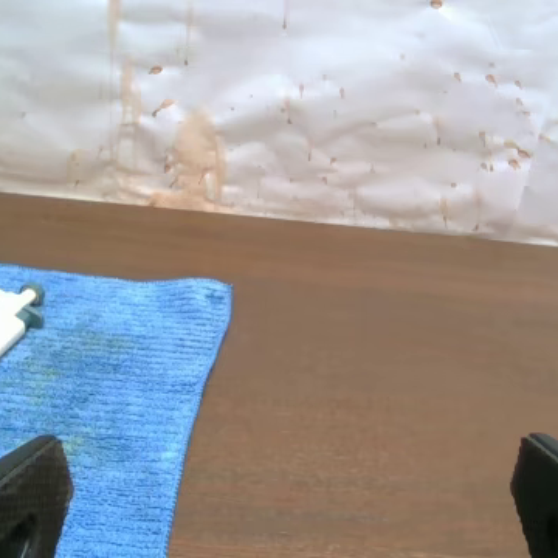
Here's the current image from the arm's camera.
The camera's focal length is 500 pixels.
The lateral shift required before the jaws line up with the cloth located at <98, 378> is 13.7 cm to the left.
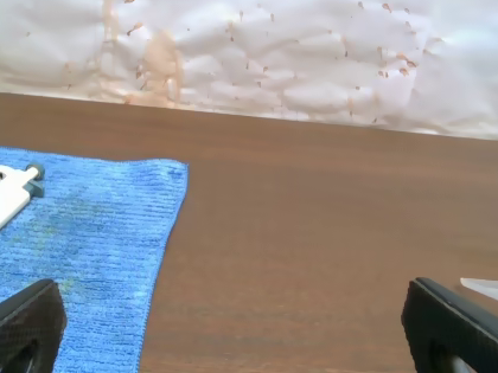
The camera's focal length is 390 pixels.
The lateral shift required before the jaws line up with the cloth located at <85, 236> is 13.7 cm to the left.
